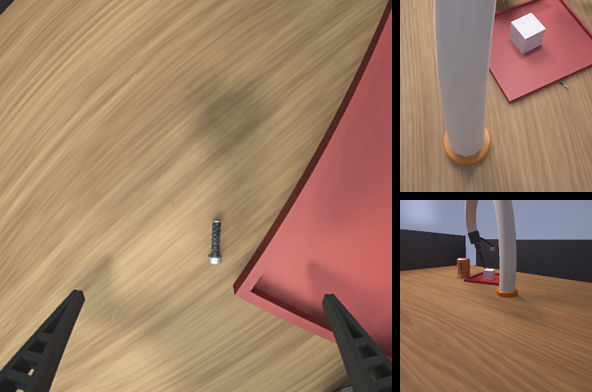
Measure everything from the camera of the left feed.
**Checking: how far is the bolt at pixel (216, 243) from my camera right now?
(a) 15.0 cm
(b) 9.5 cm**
(a) 15.0 cm

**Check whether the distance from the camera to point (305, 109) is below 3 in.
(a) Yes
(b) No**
(b) No

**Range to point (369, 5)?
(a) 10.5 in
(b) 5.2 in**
(b) 5.2 in

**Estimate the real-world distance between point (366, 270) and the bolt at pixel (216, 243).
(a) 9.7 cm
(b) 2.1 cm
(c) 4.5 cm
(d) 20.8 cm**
(a) 9.7 cm

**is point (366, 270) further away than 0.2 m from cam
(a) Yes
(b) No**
(b) No

